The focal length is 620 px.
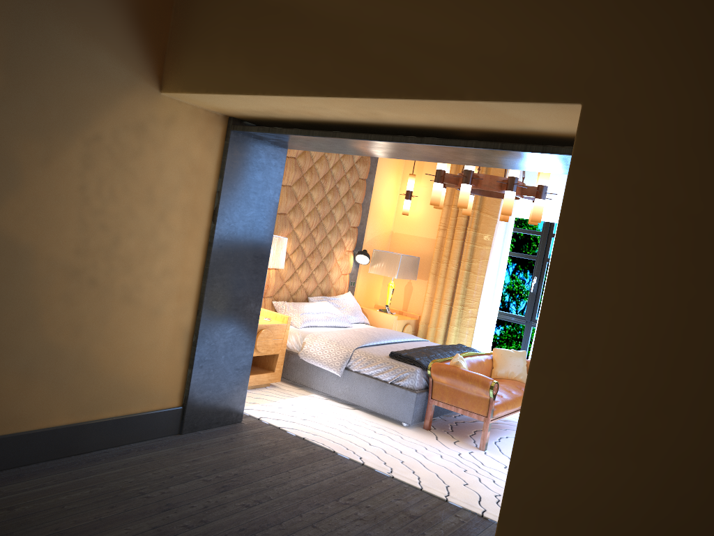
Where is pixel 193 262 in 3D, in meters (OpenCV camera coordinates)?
(-1.09, -0.13, 4.13)

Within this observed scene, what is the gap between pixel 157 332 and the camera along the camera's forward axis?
13.1ft

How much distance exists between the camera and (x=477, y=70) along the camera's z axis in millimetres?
2540

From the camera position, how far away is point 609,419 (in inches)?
86.6

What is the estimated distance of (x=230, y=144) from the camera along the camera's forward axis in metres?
4.15

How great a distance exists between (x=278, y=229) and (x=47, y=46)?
11.2 ft

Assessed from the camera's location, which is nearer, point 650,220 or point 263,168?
point 650,220

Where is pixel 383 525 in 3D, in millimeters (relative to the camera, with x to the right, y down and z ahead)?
(147, 1373, 3469)

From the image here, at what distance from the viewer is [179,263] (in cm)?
404

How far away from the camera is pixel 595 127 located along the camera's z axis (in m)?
2.27

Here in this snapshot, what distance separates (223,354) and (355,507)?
1498 mm

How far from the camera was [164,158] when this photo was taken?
3798 millimetres

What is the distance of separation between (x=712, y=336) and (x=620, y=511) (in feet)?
2.25

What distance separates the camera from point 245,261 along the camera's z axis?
4.47m

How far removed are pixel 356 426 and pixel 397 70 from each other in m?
3.20

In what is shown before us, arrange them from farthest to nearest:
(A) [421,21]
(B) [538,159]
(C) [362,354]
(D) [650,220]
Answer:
(C) [362,354]
(B) [538,159]
(A) [421,21]
(D) [650,220]

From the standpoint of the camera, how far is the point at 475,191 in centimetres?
586

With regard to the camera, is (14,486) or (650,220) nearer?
(650,220)

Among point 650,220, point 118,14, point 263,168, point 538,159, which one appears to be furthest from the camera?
point 263,168

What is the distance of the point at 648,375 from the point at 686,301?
0.28m

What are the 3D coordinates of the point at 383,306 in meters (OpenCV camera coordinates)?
(0.35, 0.34, 8.34)

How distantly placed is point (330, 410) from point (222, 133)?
8.54 ft

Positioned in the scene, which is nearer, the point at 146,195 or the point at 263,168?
the point at 146,195
